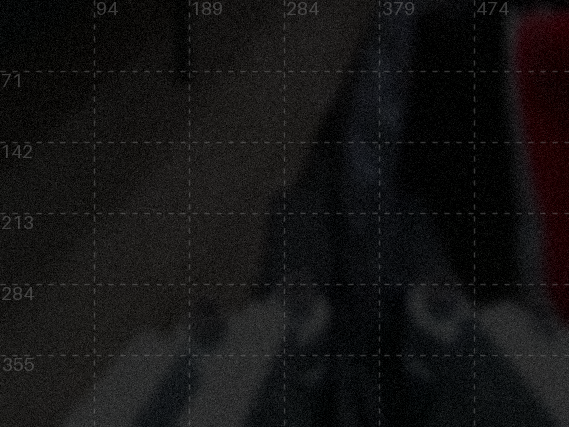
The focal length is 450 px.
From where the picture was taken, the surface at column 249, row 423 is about 6.9 cm away.
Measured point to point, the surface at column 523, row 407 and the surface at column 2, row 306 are 52.0 cm apart.
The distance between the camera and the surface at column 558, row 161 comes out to 11.5 cm.
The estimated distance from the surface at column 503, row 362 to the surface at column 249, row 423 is 4.0 cm.
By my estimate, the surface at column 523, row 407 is 6.5 cm from the camera.
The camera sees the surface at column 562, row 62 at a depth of 10.9 cm.
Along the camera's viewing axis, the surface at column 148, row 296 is 49.7 cm out.
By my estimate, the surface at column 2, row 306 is 46.9 cm from the camera.
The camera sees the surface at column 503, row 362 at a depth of 6.8 cm.
